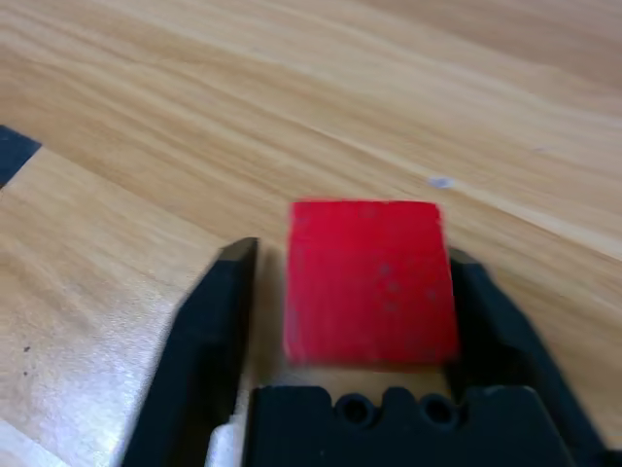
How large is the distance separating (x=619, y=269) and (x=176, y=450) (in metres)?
0.16

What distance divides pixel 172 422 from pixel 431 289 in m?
0.07

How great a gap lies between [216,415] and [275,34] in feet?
0.55

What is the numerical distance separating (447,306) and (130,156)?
0.14m

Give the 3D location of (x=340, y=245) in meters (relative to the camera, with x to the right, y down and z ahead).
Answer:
(0.010, 0.004, 0.108)

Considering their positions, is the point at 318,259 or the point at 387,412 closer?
the point at 387,412

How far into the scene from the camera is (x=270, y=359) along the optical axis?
0.13m

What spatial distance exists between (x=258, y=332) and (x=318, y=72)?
0.389 ft

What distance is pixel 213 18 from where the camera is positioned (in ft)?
0.62

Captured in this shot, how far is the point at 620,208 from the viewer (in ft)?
0.48

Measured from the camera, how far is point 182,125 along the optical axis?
0.17m

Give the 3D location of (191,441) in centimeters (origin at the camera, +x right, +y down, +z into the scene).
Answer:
(-2.1, 3.9, 7.1)

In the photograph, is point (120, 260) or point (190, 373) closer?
point (190, 373)

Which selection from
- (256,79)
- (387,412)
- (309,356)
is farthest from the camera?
(256,79)

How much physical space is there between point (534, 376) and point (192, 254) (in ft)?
0.36

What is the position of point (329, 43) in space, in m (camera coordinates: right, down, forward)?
(0.012, -0.091, 0.182)

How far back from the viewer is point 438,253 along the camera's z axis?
106 mm

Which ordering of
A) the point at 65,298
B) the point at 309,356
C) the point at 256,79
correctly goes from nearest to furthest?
the point at 309,356 → the point at 65,298 → the point at 256,79

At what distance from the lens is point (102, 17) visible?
0.19 m

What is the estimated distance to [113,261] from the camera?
0.14 metres

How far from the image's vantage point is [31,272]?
0.463 ft

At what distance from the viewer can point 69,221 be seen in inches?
5.83

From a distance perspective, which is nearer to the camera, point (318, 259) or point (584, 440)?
point (584, 440)
